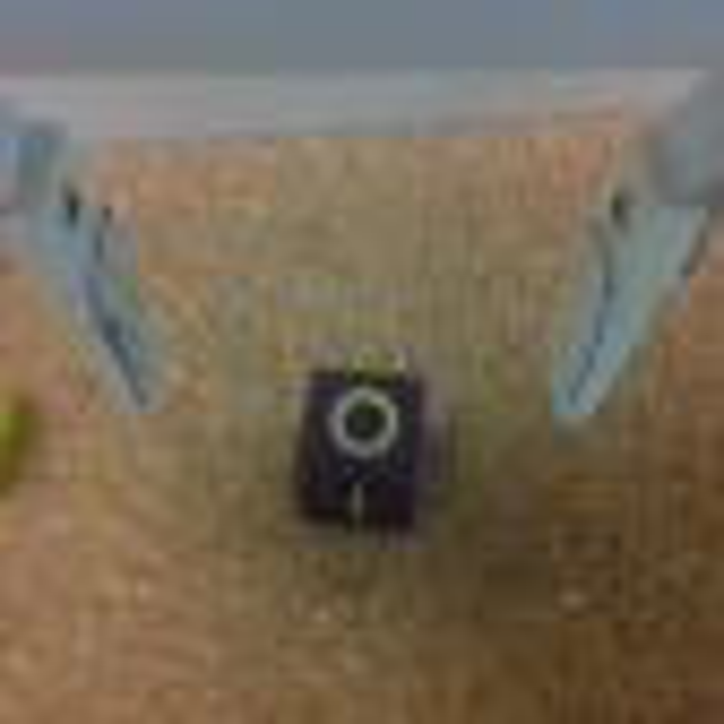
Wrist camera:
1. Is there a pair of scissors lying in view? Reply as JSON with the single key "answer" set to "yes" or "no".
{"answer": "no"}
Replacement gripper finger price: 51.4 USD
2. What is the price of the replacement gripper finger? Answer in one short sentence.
The replacement gripper finger costs 51.4 USD.
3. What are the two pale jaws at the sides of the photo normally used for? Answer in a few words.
gripping and holding objects
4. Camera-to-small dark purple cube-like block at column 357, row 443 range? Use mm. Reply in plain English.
The distance between the lens and the small dark purple cube-like block at column 357, row 443 is 256 millimeters.
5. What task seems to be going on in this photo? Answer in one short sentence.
A gripper seems to be getting ready to pick up a small block.
